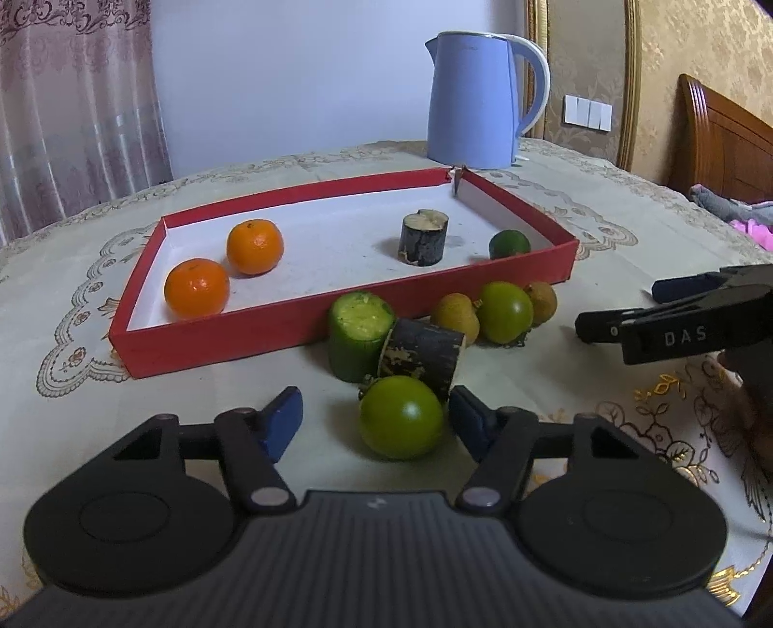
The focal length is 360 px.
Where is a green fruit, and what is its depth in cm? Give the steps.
Pixel: (401, 415)
Edges: (359, 417), (443, 417)
Apparent size = 443 - 359 = 84 px
Actual size ≈ 3.3 cm
Distance = focal length * actual size / apparent size = 360 * 3.3 / 84 = 14.1 cm
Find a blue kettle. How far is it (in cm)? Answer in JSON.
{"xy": [476, 125], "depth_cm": 49.0}
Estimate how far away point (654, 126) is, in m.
0.831
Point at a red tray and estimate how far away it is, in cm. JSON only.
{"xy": [339, 227], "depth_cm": 32.0}
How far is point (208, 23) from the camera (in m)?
0.803
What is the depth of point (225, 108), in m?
0.995
